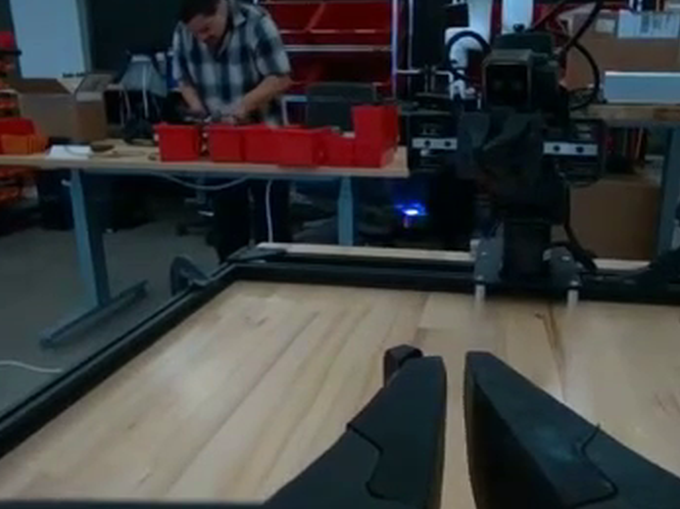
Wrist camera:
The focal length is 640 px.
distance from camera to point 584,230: 94.2 in
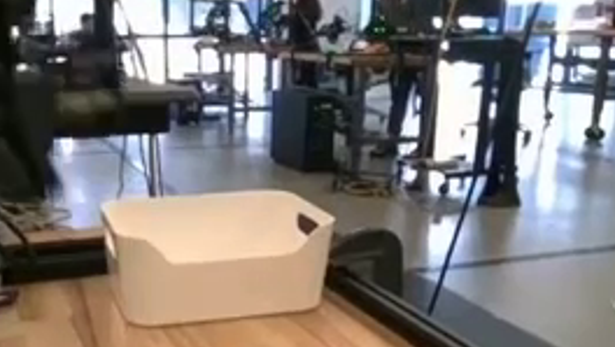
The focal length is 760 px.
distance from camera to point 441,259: 133.3 in
